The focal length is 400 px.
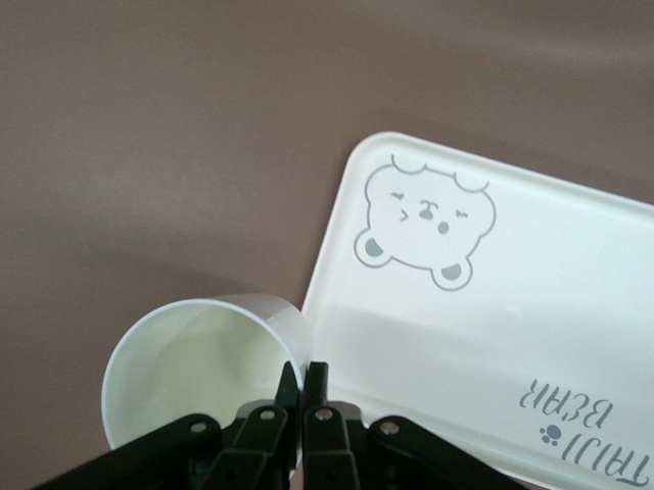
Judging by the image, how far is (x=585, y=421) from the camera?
29.5 centimetres

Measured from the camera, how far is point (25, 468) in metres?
0.326

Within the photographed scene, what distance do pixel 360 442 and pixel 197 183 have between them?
266 millimetres

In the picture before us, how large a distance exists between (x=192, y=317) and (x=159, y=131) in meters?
0.212

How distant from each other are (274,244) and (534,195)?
0.675ft

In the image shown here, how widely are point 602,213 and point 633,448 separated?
0.177 m

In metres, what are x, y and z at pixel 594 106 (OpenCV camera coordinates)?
(0.205, -0.111, 0.304)

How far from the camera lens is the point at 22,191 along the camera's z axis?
33.5 centimetres

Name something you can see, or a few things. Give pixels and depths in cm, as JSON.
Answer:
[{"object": "tray", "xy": [531, 306], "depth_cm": 30.0}]

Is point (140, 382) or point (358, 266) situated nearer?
point (140, 382)

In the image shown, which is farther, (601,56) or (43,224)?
(43,224)

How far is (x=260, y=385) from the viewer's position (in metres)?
0.218

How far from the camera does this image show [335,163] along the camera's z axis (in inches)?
12.45

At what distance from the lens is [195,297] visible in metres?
0.321

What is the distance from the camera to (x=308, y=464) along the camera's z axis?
0.089 metres

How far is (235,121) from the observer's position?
323 millimetres

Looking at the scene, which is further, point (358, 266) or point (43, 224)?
point (43, 224)

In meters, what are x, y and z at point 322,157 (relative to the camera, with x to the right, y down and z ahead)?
(-0.006, -0.073, 0.317)
